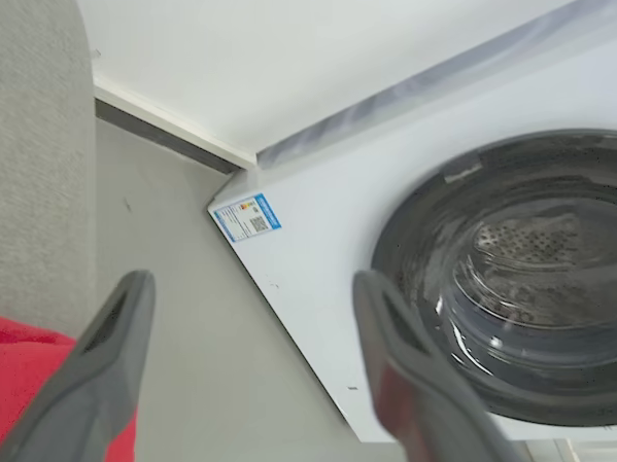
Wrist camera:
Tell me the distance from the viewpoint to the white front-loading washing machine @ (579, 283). About 67.5 cm.
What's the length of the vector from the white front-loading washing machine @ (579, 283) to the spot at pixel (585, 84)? About 26.2 cm.
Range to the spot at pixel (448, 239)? About 67.6 cm.
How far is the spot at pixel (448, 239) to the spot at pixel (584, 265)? About 16.3 cm.
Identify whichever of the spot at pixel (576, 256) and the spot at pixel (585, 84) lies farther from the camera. The spot at pixel (576, 256).
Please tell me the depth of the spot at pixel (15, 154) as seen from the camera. About 24.3 cm.
